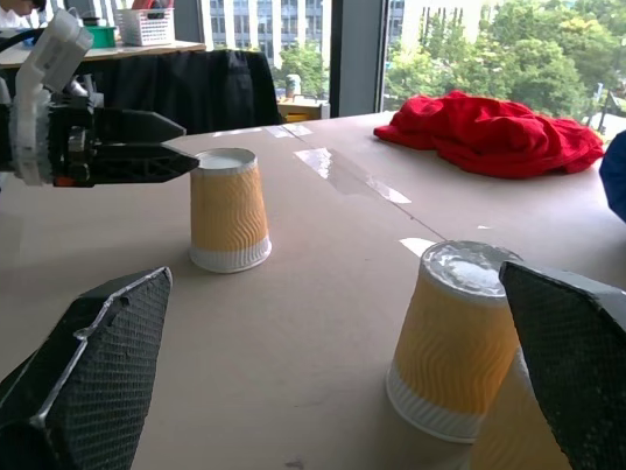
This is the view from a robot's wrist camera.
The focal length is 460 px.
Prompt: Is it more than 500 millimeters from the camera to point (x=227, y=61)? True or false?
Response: true

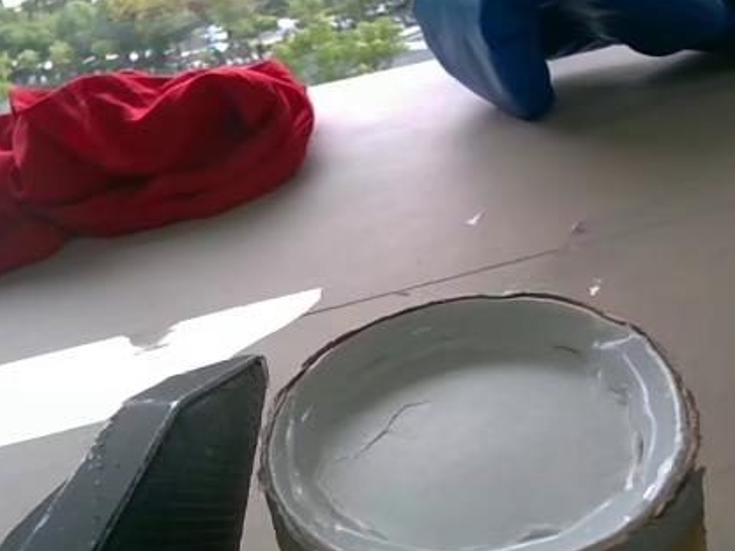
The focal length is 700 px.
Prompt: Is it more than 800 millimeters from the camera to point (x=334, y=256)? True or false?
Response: false

